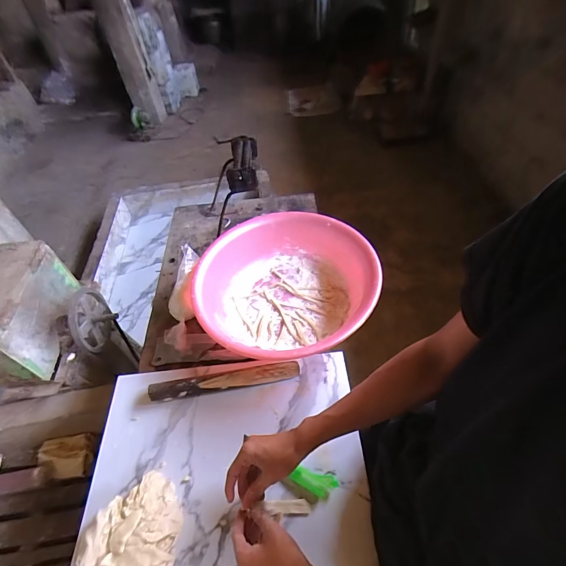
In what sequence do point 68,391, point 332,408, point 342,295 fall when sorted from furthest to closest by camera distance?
point 68,391 → point 342,295 → point 332,408

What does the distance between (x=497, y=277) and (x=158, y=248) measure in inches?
89.02

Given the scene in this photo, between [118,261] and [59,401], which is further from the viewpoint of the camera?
[118,261]

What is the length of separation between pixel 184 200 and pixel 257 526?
228.4 cm

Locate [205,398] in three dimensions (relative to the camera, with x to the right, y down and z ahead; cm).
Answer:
(-16.2, 24.0, 69.9)

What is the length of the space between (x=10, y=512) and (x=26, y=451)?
0.511ft

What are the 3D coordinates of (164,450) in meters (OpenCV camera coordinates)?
(-0.225, 0.317, 0.638)

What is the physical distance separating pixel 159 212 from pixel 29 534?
6.531 ft

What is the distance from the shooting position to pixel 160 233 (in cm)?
240.8

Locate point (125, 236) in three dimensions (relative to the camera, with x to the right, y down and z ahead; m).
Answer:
(-1.090, -0.322, 2.328)

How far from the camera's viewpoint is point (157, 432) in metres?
0.660

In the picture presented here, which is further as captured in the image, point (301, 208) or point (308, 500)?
point (301, 208)

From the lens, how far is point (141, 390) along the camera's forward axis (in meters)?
0.715

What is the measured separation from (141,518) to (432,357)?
509mm

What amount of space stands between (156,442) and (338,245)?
1.982 ft

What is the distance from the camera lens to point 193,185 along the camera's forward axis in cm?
238.8

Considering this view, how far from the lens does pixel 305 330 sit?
78.3 cm

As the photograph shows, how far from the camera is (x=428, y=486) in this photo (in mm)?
356

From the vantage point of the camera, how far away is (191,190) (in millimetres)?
2408

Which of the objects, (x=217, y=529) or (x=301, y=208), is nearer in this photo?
(x=217, y=529)

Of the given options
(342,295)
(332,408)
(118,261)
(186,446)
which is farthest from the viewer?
(118,261)

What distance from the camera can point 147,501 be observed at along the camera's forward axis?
56.2 cm

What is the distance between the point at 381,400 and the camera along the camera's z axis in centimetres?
46.7
